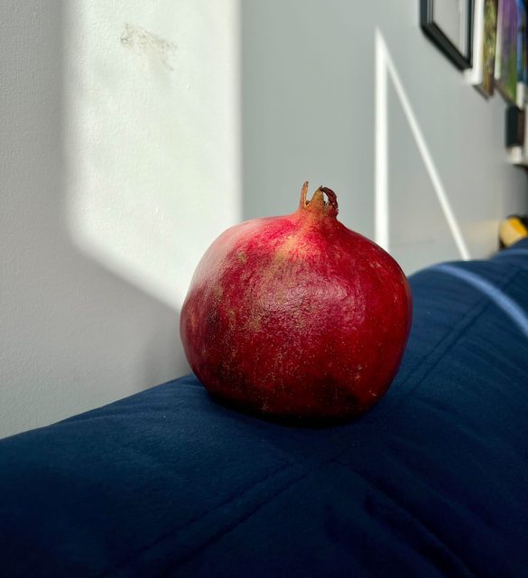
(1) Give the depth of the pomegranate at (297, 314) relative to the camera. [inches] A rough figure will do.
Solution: The camera is 14 in from the pomegranate at (297, 314).
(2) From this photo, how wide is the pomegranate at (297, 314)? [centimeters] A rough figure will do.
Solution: Looks like 10 cm.
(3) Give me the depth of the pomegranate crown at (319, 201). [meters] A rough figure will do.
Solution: About 0.38 m.
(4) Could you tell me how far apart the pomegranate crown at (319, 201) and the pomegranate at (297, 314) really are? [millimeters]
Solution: It comes to 58 mm.
